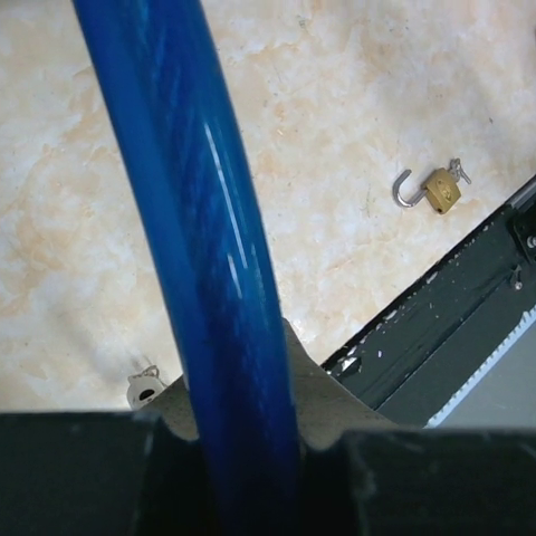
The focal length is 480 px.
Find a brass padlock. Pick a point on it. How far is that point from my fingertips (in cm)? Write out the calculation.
Where the fingertips would meet: at (259, 331), depth: about 14.9 cm
Brass padlock: at (440, 187), depth: about 48.3 cm
Ahead = object depth - fingertip depth = 48.3 - 14.9 = 33.4 cm
Right of the fingertips: about 18.2 cm
Down from the fingertips: about -10.0 cm
Total distance = sqrt(ahead^2 + right^2 + down^2) = sqrt(33.4^2 + 18.2^2 + (-10.0)^2) = 39.3 cm
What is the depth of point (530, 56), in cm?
55.8
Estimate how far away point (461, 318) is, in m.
0.50
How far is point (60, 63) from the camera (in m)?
0.34
